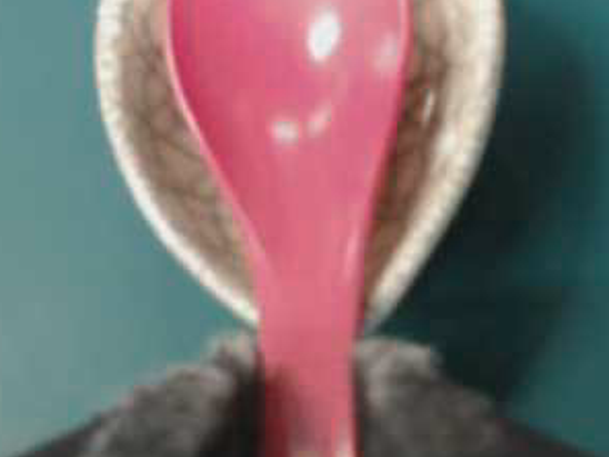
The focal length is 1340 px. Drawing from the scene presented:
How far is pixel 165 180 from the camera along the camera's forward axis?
220 mm

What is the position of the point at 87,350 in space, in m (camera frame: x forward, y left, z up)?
(0.232, 0.038, -0.021)

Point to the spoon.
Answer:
[291, 52]

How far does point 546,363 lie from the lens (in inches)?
8.50

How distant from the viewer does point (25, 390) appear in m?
0.230

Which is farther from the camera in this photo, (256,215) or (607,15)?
(607,15)

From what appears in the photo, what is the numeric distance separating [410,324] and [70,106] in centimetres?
8.0

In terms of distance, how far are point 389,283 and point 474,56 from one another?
40 mm

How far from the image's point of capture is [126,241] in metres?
0.241

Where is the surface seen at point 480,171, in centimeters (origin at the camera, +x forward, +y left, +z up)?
(23.4, -3.1, 1.0)

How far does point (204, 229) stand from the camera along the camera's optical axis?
0.703 ft

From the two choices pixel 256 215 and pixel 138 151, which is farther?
pixel 138 151

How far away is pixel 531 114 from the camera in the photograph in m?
0.238

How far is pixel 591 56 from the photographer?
0.791ft

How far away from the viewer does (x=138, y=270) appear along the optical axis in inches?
9.35

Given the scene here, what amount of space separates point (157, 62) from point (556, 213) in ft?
0.236
